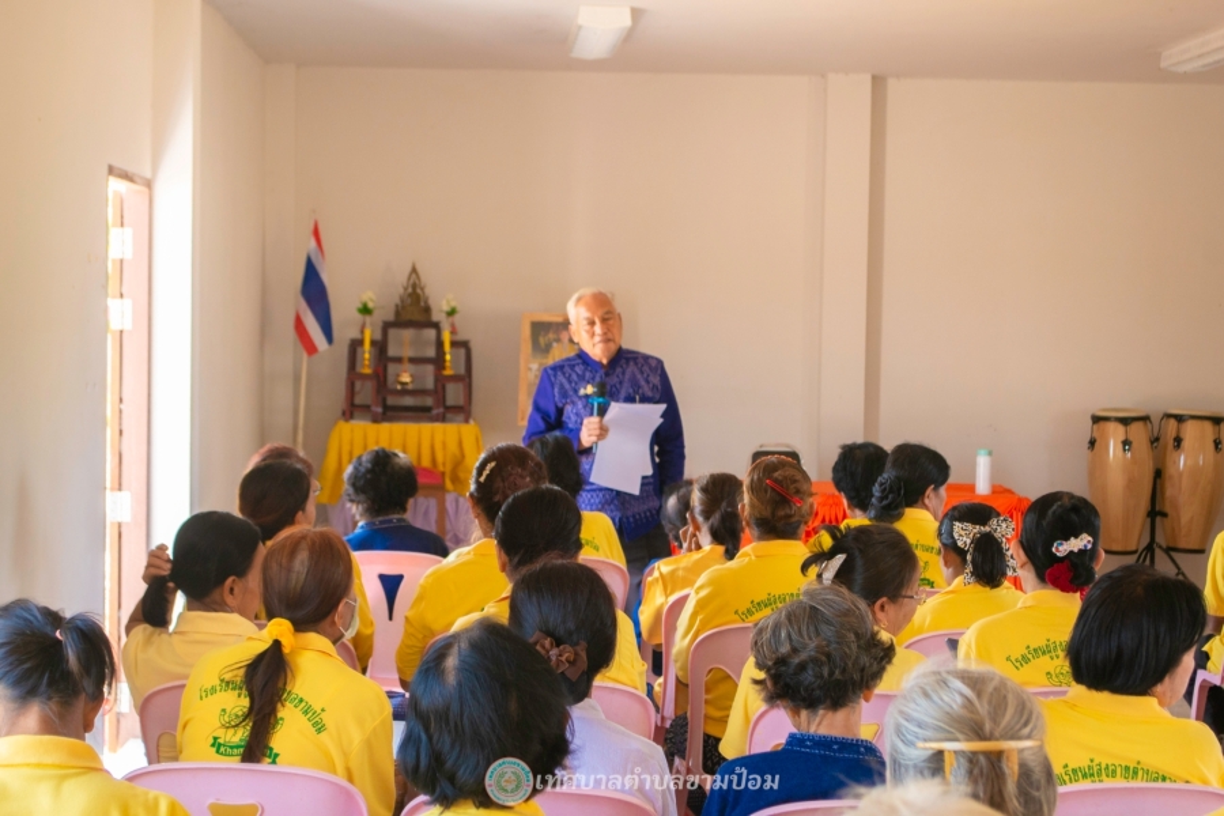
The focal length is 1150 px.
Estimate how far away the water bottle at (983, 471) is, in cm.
613.7
